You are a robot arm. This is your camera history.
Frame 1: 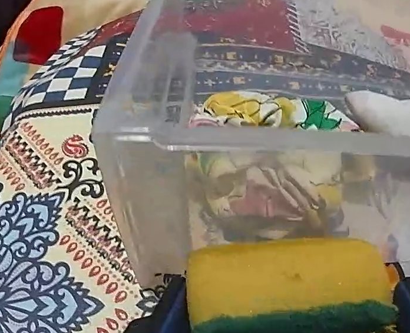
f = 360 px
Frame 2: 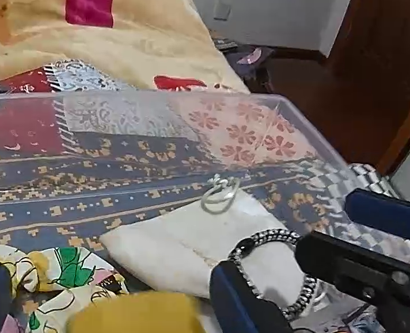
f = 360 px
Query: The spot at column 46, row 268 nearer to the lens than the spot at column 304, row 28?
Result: Yes
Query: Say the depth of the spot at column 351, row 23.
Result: 1.988 m
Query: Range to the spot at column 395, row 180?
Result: 1.294 m
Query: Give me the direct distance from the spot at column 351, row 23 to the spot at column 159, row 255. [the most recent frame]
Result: 2.263 m
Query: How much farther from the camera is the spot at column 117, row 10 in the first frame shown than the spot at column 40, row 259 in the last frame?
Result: 0.302 m
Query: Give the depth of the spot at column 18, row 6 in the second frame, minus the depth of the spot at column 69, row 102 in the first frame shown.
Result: 0.251 m
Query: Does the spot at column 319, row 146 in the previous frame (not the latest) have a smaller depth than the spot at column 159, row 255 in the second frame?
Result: Yes
